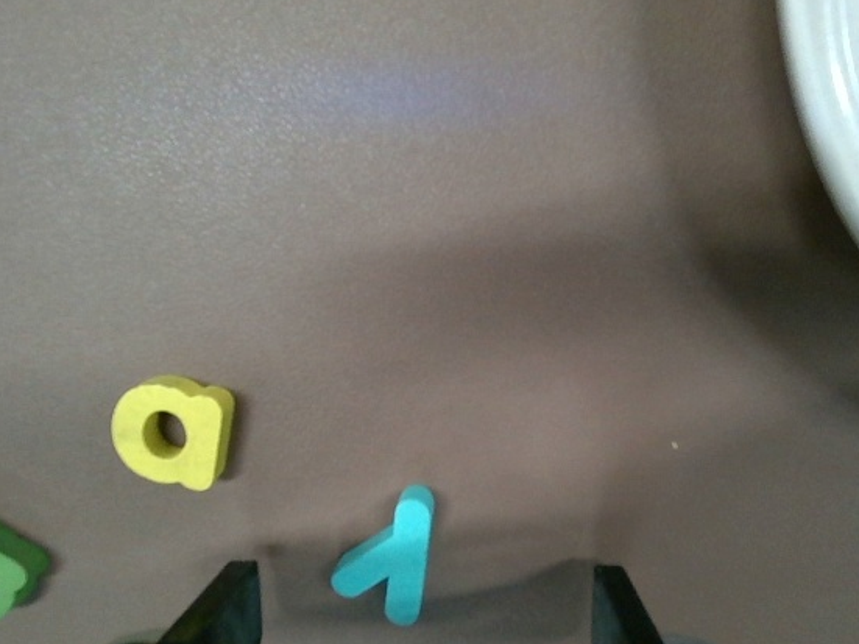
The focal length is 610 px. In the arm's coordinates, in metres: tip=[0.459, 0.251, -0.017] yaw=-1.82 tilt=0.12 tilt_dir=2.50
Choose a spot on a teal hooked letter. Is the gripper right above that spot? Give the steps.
Teal hooked letter: at (393, 555)
Where the gripper would land: (431, 582)
Error right in the image ~ -0.007 m
Error up in the image ~ 0.017 m
Image right, in the arm's axes = (cos(yaw), sin(yaw)) = (cos(-1.82), sin(-1.82)) = (-0.247, -0.969)
Image up, in the arm's axes = (-sin(yaw), cos(yaw)) = (0.969, -0.247)
Move = error right * image right + error up * image up = -0.007 * (-0.247, -0.969) + 0.017 * (0.969, -0.247) = (0.018, 0.003) m
Target = tip + move = (0.459, 0.251) + (0.018, 0.003) = (0.477, 0.254) m
Length of the move = sqrt(0.018**2 + 0.003**2) = 0.018 m
Lined up (within 0.02 m)? 0.018 < 0.02, so yes
